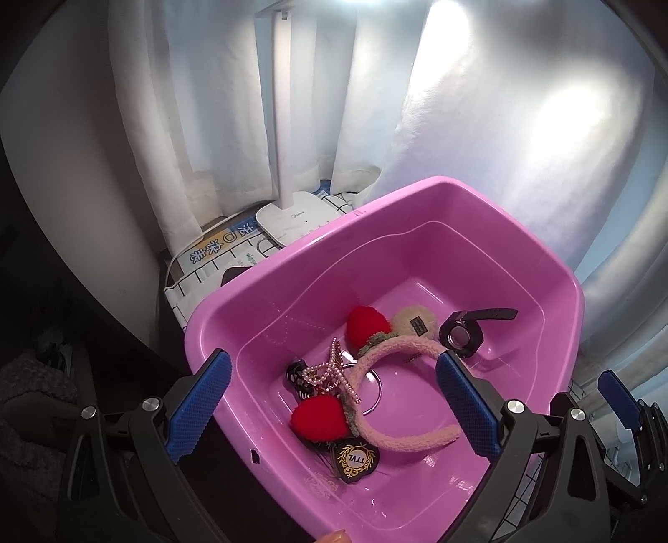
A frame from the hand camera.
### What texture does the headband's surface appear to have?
soft and fuzzy

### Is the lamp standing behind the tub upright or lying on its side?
upright

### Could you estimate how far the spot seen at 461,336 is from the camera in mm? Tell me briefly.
Approximately 329 mm.

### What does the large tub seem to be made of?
plastic

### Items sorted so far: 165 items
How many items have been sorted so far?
So far, 165 items have been sorted.

